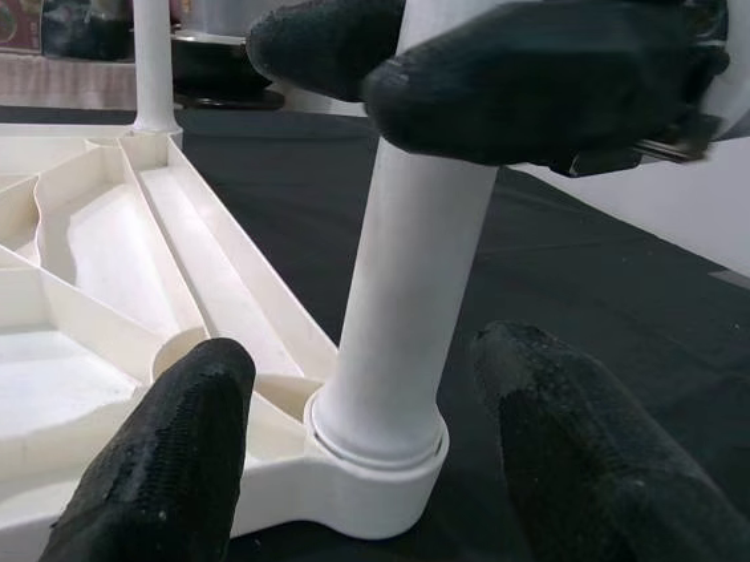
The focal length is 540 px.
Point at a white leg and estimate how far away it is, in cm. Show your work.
Location: (155, 104)
Endpoints: (136, 56), (171, 55)
Size in pixels = √((171 - 136)² + (56 - 55)²) = 35 px
Actual size ≈ 3.5 cm
Distance from the camera = focal length · actual size / size in pixels = 540 · 3.5 / 35 = 54.0 cm
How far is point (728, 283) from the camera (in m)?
0.517
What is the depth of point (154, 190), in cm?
49.9
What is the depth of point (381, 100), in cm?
9.2
